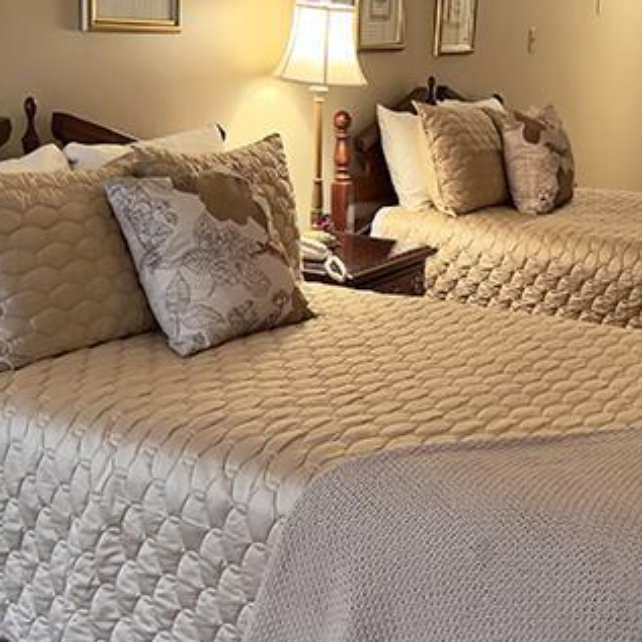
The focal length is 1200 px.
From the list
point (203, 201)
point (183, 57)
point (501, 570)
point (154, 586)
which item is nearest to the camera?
point (501, 570)

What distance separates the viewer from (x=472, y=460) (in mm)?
1946

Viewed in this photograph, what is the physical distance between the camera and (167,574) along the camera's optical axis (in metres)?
2.07

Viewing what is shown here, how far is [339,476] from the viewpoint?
1.91 m

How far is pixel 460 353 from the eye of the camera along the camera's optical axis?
262 centimetres

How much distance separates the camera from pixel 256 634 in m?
1.95

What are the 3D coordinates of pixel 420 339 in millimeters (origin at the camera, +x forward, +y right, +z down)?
(2724, 226, 42)

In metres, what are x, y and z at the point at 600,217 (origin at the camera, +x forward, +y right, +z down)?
(4.43, 1.04, -0.39)

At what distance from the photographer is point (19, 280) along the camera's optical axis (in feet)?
7.93

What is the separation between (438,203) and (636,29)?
3720 mm

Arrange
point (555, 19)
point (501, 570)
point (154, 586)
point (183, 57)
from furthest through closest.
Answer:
point (555, 19) → point (183, 57) → point (154, 586) → point (501, 570)

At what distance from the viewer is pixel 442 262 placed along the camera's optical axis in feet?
13.6

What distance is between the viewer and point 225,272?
262 centimetres

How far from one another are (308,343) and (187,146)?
0.83 metres

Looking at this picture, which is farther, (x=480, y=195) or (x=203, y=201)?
(x=480, y=195)

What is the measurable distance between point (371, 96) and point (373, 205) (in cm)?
44

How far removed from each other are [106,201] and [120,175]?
15 centimetres

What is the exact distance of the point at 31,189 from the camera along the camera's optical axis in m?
2.52

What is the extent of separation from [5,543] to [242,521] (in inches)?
21.5

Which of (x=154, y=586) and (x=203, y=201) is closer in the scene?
(x=154, y=586)

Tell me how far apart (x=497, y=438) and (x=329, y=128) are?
2.50 m

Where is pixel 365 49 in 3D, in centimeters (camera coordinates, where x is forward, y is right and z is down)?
(450, 17, -102)
